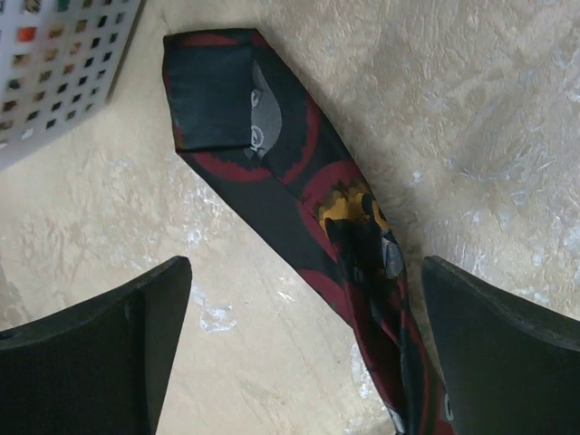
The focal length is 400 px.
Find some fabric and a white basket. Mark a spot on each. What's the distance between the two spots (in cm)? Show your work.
Fabric: at (287, 178), depth ≈ 18.9 cm
White basket: at (7, 94), depth ≈ 14.0 cm
Offset in the image plane ≈ 10.2 cm
Depth offset = 18.9 − 14.0 = 4.9 cm
Distance = √(offset in the image plane² + depth offset²) = √(10.2² + 4.9²) = 11.3 cm
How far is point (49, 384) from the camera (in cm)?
6.9
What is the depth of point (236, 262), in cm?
23.3
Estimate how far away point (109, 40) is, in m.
0.182
